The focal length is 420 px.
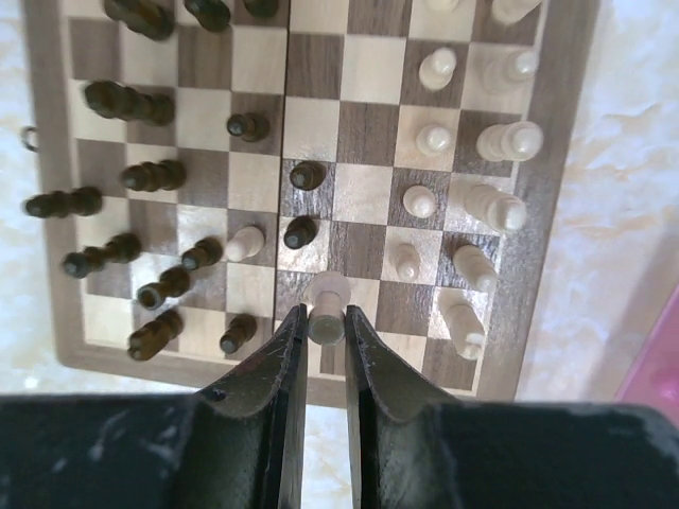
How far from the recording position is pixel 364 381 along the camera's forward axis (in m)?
0.083

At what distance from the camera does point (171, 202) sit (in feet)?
0.763

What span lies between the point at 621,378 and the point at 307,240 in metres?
0.214

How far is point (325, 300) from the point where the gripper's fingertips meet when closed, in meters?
0.005

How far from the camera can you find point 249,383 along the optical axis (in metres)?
0.081

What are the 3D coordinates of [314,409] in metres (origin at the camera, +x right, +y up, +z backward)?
(-0.017, -0.104, -0.284)

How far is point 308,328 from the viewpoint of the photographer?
0.124m

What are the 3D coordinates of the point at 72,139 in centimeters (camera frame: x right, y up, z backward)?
(-15.0, 6.7, -23.1)

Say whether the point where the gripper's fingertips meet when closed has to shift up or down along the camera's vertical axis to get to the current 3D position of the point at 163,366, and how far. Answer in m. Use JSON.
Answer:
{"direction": "down", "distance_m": 0.048}

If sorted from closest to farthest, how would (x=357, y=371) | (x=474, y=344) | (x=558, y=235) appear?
1. (x=357, y=371)
2. (x=474, y=344)
3. (x=558, y=235)

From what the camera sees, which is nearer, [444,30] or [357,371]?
[357,371]

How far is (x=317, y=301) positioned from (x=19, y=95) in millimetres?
243

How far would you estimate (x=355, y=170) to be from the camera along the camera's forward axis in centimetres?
21.7

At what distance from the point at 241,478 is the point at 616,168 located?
254mm

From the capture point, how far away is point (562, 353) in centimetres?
25.6

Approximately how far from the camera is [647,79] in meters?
0.215

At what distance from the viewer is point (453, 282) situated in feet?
0.744

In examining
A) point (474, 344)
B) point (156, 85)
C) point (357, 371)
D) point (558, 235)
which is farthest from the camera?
point (558, 235)

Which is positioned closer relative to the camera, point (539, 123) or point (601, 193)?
point (539, 123)

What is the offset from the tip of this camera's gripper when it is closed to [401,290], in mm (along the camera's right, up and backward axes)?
(38, 2, -81)

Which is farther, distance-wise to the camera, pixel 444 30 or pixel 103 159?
pixel 103 159

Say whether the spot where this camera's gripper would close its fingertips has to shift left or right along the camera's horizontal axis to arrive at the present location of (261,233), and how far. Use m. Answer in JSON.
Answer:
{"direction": "left", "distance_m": 0.039}

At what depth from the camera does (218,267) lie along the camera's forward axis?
0.783 ft

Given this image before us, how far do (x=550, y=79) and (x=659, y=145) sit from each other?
8.0cm

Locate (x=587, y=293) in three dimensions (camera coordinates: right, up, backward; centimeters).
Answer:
(14.7, -2.1, -24.5)

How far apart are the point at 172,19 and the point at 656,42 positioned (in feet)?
0.810

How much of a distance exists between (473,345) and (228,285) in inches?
5.41
